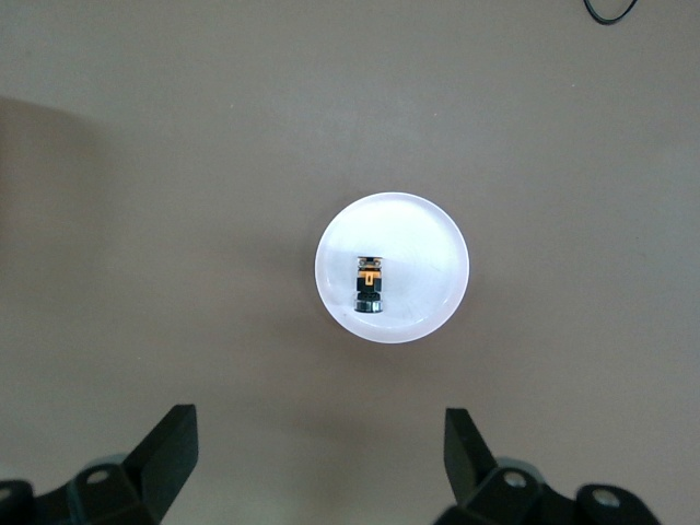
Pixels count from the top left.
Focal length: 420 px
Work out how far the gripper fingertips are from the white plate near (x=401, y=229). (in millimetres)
372 mm
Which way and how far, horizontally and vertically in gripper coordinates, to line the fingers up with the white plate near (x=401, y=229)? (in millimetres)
right 74 mm / up 61 mm
